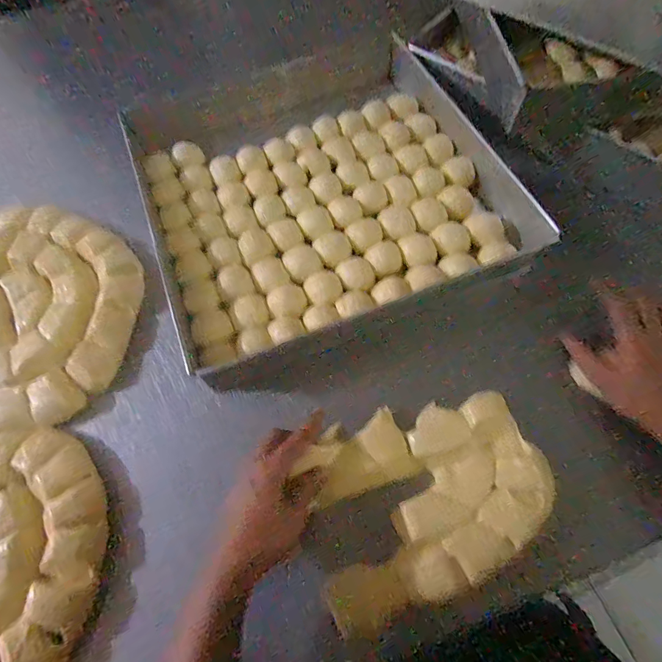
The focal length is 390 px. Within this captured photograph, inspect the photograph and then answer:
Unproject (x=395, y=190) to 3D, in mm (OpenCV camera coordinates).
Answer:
(83, -181, 503)

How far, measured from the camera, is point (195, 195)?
0.509 m

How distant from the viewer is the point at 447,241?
46.4cm

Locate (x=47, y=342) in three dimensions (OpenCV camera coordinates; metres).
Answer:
(-0.312, 0.013, 0.431)

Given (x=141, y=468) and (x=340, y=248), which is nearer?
(x=141, y=468)

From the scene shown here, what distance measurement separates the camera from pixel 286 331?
416mm

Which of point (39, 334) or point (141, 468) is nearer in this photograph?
point (141, 468)

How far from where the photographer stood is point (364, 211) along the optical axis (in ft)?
1.625

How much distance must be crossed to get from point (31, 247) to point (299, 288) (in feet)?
1.126

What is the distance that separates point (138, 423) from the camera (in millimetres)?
410

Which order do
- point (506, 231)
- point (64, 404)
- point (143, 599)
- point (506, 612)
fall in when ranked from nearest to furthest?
point (506, 612) < point (143, 599) < point (64, 404) < point (506, 231)

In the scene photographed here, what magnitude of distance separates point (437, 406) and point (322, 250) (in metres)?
0.221

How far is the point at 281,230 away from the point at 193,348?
0.592ft

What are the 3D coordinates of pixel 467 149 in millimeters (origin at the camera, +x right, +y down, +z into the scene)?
(182, -243, 523)

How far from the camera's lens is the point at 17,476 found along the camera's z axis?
1.215 feet

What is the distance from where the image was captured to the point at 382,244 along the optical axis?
46.9cm

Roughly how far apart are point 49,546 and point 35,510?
0.131 ft

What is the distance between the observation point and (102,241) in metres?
0.482

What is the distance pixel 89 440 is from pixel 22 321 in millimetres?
168

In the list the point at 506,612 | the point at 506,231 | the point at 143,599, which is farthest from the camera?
the point at 506,231

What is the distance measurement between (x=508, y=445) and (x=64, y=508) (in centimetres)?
41.2

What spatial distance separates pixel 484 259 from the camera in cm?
45.1

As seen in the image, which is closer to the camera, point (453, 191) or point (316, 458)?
point (316, 458)
